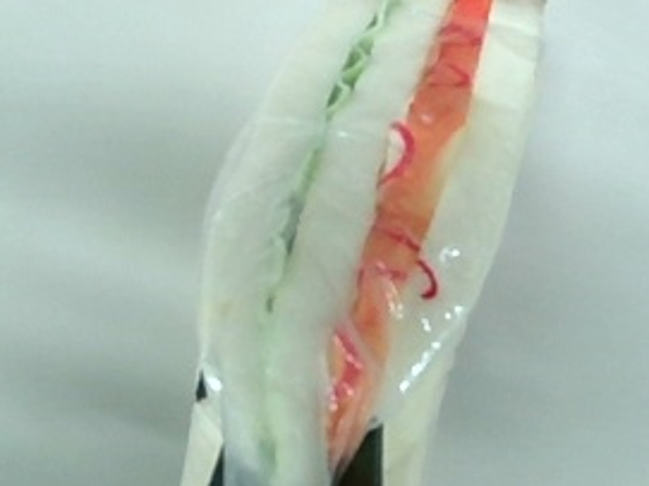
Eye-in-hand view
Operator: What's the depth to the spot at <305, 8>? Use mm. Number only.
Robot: 258
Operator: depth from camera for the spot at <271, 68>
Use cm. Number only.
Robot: 26.2
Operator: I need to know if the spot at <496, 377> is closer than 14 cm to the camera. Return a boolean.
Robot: False
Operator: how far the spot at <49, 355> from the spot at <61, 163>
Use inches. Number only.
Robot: 2.3
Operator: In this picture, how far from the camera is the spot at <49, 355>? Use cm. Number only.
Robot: 28.5
